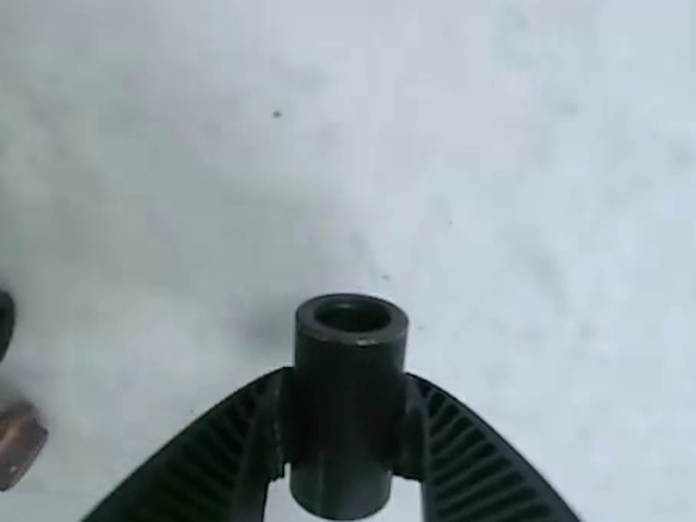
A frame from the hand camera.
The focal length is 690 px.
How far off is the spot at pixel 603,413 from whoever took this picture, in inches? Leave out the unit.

6.0

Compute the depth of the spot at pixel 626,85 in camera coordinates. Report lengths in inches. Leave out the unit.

5.1

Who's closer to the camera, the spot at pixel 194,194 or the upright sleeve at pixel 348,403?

upright sleeve at pixel 348,403

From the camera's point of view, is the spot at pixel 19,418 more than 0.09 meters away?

yes

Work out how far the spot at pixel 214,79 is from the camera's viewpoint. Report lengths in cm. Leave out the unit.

13.3

